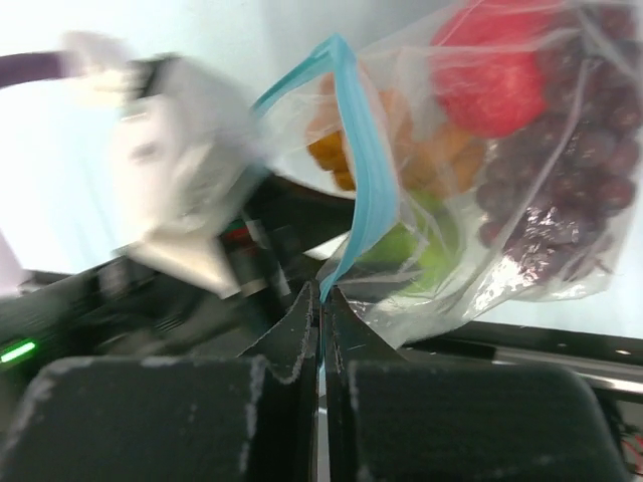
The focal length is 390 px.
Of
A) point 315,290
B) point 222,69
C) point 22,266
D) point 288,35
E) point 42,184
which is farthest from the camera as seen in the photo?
point 22,266

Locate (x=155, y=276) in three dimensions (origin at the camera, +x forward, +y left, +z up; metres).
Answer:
(0.177, 0.074, -0.014)

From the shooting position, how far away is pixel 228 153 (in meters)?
0.140

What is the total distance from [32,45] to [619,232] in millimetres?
606

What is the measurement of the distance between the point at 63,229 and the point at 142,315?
1.686ft

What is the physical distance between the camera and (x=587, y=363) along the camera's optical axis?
326mm

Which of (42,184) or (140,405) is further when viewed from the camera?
(42,184)

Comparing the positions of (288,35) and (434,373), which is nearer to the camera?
(434,373)

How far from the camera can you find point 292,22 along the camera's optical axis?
30.1cm

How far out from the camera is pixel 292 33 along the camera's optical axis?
0.305m

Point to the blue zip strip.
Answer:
(367, 191)

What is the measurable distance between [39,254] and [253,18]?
22.91 inches

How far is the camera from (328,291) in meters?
0.128

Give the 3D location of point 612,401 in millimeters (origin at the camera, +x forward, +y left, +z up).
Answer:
(314, -245, -128)

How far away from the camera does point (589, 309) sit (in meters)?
0.298

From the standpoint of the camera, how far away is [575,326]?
0.310 metres

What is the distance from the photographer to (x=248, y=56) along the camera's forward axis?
0.330 meters
